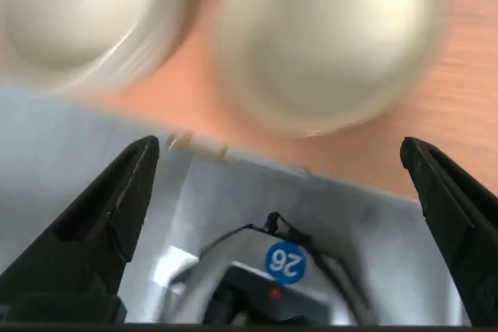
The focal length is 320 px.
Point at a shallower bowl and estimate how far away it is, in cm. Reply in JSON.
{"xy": [324, 44], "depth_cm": 22.1}
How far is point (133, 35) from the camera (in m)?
0.183
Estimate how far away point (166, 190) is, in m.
1.022
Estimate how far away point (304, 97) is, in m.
0.217
